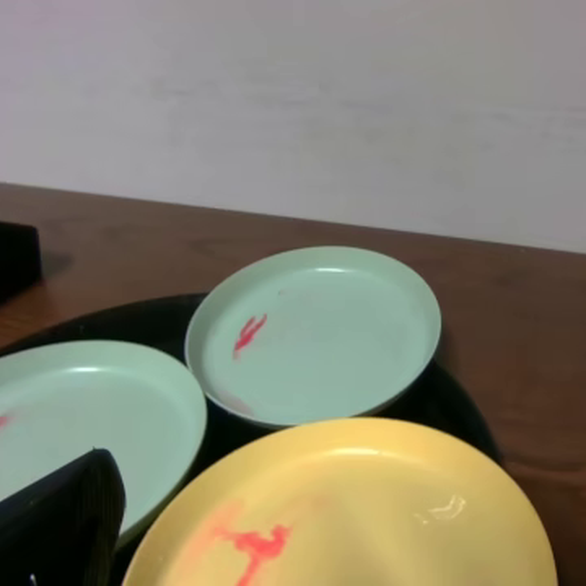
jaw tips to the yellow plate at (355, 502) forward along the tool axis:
13.1 centimetres
